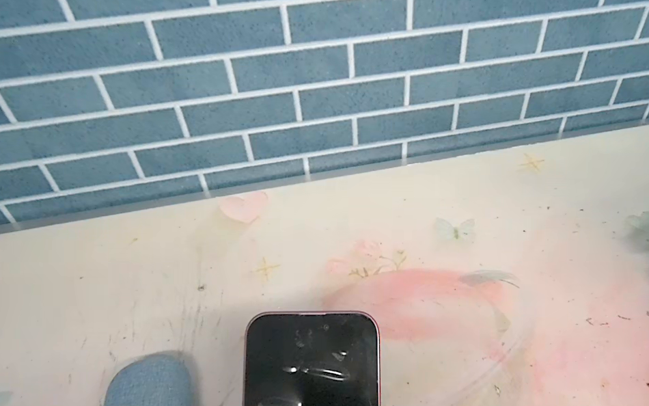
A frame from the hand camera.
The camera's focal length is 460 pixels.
Query: Where along the depth axis is the spot at pixel x=25, y=167, counting from the camera? Answer in cm.
Result: Close to 53.3 centimetres.
Query: Tell me the distance between the spot at pixel x=25, y=167 and the spot at pixel x=3, y=87. Answer in cm.
Result: Roughly 8.8 centimetres.
Query: Depth-wise, which is further back, the spot at pixel x=3, y=87 or the spot at pixel x=235, y=373?
Result: That's the spot at pixel x=3, y=87.
Query: How far away does the spot at pixel x=352, y=351 sit from the point where this was shot? Answer in cm.
Result: Close to 23.5 centimetres.
Query: How far back from the lens is the spot at pixel x=113, y=272? Answer in cm.
Result: Its depth is about 47.2 centimetres.
